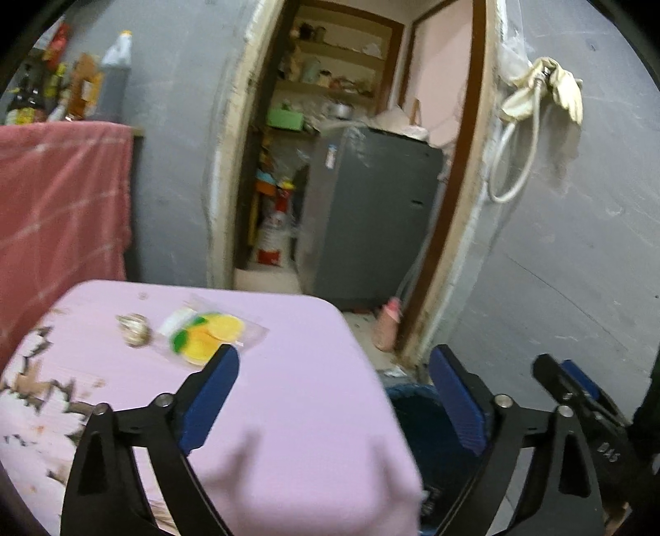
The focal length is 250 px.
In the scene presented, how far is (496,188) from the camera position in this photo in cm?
64.8

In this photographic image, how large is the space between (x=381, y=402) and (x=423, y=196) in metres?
1.029

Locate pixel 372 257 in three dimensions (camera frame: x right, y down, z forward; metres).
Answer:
(0.184, -0.090, 1.125)

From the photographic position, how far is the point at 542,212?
20.51 inches

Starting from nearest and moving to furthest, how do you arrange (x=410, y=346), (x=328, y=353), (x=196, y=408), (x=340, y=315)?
(x=196, y=408), (x=328, y=353), (x=340, y=315), (x=410, y=346)

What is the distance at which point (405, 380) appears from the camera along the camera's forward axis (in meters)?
0.891

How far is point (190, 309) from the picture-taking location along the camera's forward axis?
290mm

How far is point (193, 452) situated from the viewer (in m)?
0.134

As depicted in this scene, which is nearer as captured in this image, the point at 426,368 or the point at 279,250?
the point at 426,368

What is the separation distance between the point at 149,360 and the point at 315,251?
0.955 meters

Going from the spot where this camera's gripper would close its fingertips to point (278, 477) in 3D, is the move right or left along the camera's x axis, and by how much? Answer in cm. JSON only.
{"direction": "left", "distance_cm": 3.8}

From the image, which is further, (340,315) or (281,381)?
(340,315)

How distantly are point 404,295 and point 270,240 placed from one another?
84.7 cm

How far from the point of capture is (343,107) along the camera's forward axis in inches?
60.56

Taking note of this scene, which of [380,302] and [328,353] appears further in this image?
[380,302]

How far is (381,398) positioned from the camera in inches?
8.93

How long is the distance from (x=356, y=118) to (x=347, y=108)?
0.109 metres

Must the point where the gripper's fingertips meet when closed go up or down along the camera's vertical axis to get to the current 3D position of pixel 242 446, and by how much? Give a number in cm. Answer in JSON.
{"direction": "down", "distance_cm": 9.4}

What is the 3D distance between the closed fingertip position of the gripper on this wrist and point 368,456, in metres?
0.117

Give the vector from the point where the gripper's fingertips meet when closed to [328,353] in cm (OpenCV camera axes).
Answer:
(-0.3, 5.0, 14.6)

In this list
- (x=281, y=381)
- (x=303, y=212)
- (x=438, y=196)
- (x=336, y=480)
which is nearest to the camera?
(x=336, y=480)

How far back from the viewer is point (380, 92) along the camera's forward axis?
1.487 meters

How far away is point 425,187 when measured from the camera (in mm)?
1033

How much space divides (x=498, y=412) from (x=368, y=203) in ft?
3.312

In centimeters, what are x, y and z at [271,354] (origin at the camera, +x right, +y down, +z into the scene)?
(-6.4, 8.2, 25.9)

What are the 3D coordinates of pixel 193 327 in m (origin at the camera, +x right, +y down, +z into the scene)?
(-0.162, 0.058, 0.261)

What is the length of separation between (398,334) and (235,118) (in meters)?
0.950
